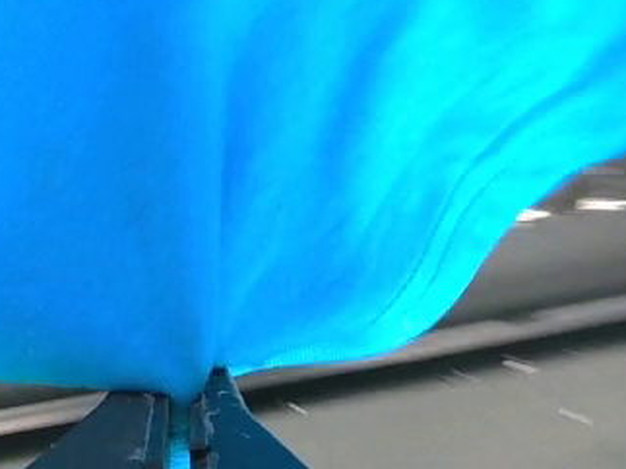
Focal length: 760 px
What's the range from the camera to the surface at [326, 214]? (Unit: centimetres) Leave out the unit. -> 16.5
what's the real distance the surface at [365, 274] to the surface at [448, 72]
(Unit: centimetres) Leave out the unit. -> 4.7
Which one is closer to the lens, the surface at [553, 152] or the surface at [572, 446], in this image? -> surface at [553, 152]
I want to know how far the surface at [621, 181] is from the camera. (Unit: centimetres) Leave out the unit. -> 19.7
